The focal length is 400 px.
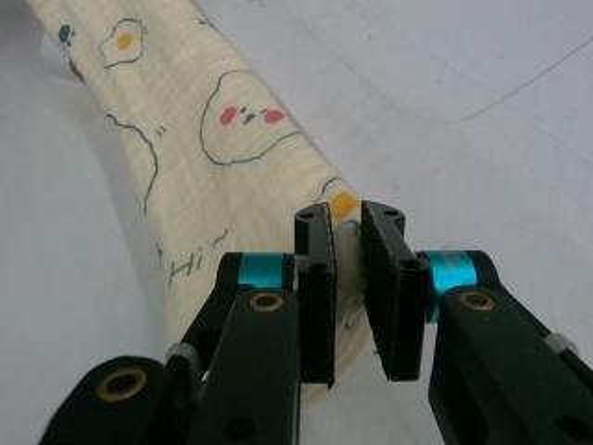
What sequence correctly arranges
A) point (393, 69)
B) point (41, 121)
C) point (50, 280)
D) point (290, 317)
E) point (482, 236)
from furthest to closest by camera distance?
point (41, 121) > point (393, 69) > point (50, 280) > point (482, 236) > point (290, 317)

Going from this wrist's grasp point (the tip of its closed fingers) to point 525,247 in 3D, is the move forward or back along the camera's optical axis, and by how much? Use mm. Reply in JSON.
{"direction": "forward", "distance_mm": 41}

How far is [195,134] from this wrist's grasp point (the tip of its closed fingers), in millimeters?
87

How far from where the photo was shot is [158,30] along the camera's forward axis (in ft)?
0.66

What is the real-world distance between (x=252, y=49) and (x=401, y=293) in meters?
0.21

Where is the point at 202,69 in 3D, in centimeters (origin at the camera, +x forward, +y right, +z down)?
(17.9, -4.1, -6.8)

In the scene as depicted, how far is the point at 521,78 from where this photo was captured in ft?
0.63

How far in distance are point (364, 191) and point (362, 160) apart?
0.02 metres

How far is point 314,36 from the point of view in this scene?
0.24 meters

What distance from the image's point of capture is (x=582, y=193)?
0.16 meters

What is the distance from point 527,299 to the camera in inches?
5.66

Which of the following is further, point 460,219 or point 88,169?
point 88,169

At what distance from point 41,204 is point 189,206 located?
0.367ft

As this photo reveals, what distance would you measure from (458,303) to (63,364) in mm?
166

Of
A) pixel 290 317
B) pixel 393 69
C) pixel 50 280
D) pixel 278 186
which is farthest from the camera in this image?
pixel 393 69

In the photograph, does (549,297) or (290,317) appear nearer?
(290,317)

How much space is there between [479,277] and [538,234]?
97 millimetres

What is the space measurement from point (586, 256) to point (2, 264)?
0.26 meters

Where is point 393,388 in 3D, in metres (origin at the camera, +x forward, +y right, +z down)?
(0.138, 0.034, 0.057)

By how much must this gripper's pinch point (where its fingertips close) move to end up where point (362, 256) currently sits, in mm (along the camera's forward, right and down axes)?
(-12, 6, 2)

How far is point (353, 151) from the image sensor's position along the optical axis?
0.627ft

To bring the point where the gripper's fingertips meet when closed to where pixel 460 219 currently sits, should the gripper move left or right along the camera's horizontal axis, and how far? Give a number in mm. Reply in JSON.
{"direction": "right", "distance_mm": 56}

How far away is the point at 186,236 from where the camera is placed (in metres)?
0.15

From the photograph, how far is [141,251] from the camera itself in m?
0.19

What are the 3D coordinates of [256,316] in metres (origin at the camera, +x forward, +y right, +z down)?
(0.066, -0.006, 0.015)

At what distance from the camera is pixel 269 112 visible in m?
0.15

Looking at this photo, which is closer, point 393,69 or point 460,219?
point 460,219
